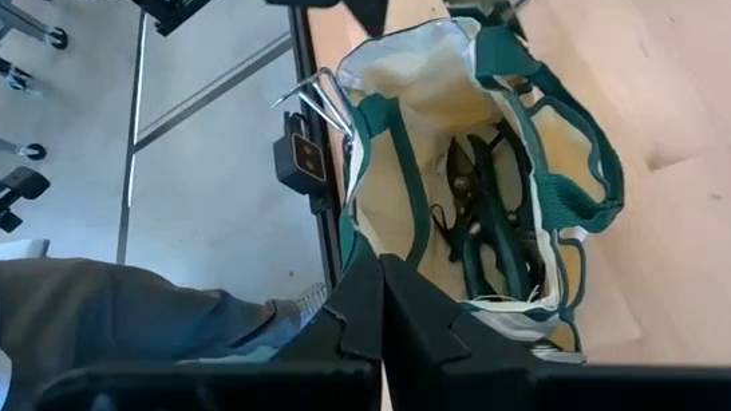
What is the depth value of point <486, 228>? Roughly 12.7 inches.
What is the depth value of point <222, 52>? Roughly 86.2 inches.
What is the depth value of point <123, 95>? Roughly 103.7 inches.
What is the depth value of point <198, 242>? Roughly 70.0 inches.
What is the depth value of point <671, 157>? Roughly 11.6 inches.
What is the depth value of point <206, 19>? Roughly 94.7 inches.
